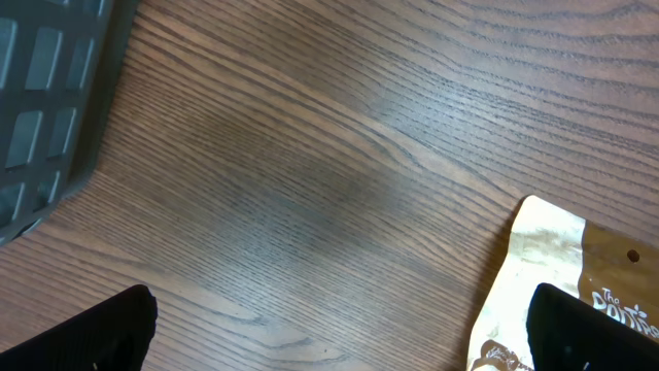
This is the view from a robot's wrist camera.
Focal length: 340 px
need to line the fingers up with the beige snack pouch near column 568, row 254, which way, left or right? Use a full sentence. Relative to the gripper, the beige snack pouch near column 568, row 254 is on the right.
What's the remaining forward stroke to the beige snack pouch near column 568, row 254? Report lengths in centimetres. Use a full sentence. To be level with the beige snack pouch near column 568, row 254, the gripper must still advance 11.0 cm.
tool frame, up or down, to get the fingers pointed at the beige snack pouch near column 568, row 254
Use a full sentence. In the gripper frame, pointing straight at the beige snack pouch near column 568, row 254 requires the gripper to move down.
